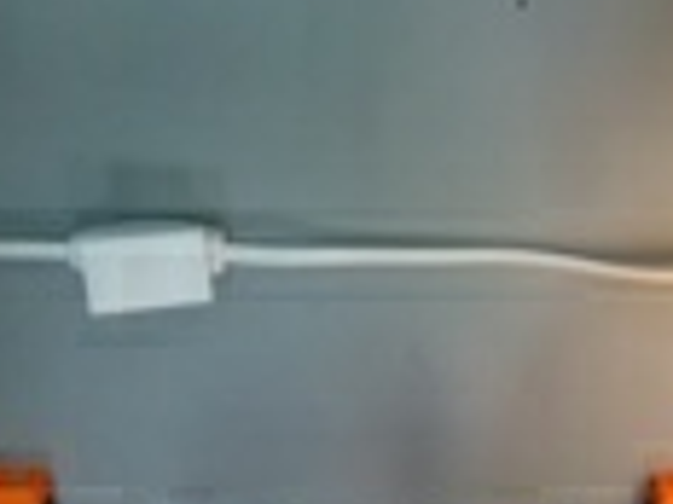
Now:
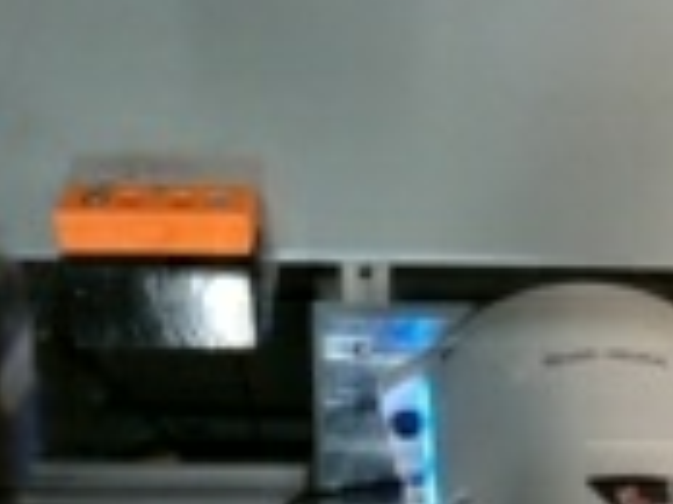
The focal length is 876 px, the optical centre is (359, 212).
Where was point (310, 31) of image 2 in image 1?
[75, 372]
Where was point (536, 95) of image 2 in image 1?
[227, 408]
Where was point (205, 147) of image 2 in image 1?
[9, 444]
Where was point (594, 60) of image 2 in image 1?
[260, 388]
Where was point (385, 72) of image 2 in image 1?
[127, 395]
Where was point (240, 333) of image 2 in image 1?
out of view
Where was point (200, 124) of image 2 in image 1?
[5, 430]
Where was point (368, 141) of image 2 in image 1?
[120, 438]
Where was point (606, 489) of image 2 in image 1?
out of view
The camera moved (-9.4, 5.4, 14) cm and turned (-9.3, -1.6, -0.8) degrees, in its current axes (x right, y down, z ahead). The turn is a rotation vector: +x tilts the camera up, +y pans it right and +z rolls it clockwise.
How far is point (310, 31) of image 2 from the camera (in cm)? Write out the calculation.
Same point in image 1: (75, 372)
Lens distortion: small
Corrected for the turn = (75, 372) rotated by (9.3, 1.6, 0.8) degrees = (105, 224)
Disparity in x = 105 − 310 = -205 px
Pixels from centre = 105 − 359 = -254 px
Depth = (focal length × move right − pixels from centre × move ahead) / disparity = (876 × (-9.4) − (-254) × 14) / (-205) = (-8234.4 − (-3556)) / (-205) = -4678.4 / (-205) = 22.8 cm
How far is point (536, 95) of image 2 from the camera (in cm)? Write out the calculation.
Same point in image 1: (227, 408)
Lens distortion: small
Corrected for the turn = (227, 408) rotated by (9.3, 1.6, 0.8) degrees = (253, 261)
Disparity in x = 253 − 536 = -283 px
Pixels from centre = 253 − 359 = -106 px
Depth = (focal length × move right − pixels from centre × move ahead) / disparity = (876 × (-9.4) − (-106) × 14) / (-283) = (-8234.4 − (-1484)) / (-283) = -6750.4 / (-283) = 23.9 cm
